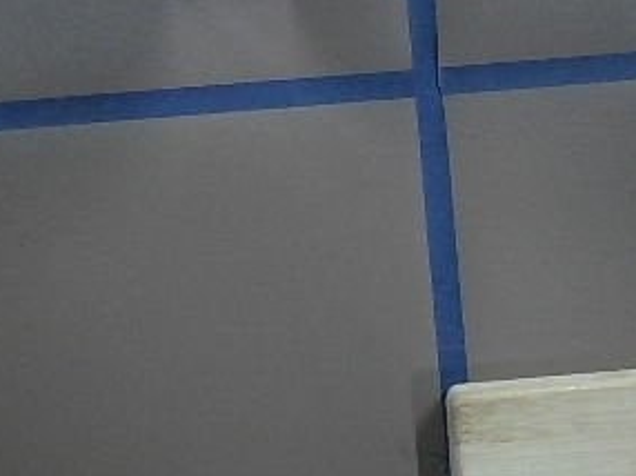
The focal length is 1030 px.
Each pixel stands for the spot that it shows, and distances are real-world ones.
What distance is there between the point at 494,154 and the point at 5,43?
174mm

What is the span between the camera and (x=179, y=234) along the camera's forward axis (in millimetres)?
364

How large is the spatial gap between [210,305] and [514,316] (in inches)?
4.16

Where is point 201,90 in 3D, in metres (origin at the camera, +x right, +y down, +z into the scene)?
(-0.040, -0.052, 0.362)

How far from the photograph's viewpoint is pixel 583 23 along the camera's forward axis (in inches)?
14.03

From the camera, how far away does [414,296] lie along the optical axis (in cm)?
36.1

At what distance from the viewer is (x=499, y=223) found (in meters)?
0.359

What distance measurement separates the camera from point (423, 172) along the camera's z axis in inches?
14.17

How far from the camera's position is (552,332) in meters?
0.359

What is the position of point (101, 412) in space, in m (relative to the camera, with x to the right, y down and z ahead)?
(-0.073, 0.059, 0.366)

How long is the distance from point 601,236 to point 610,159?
2.8 centimetres

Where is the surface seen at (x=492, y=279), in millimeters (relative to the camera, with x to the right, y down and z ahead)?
(61, 14, 360)

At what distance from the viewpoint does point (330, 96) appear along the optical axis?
361 mm

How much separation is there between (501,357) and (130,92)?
0.158 meters

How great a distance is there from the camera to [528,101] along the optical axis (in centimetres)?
35.8

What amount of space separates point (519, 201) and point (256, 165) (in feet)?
0.304

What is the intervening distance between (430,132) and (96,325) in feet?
0.435

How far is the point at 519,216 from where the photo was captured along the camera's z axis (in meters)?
0.359
